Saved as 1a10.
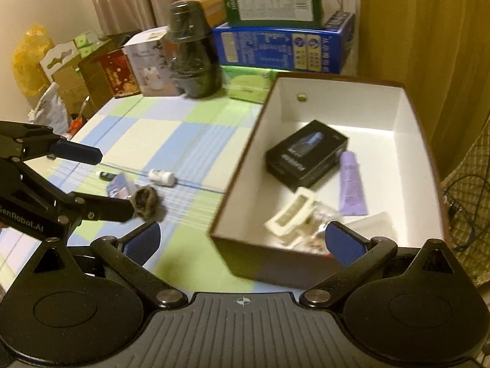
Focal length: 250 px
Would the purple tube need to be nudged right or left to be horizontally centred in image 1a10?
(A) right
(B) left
(B)
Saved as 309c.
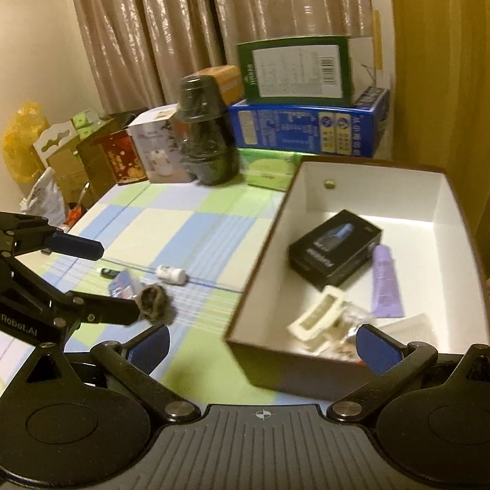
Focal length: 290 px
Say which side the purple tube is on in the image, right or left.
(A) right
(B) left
(A)
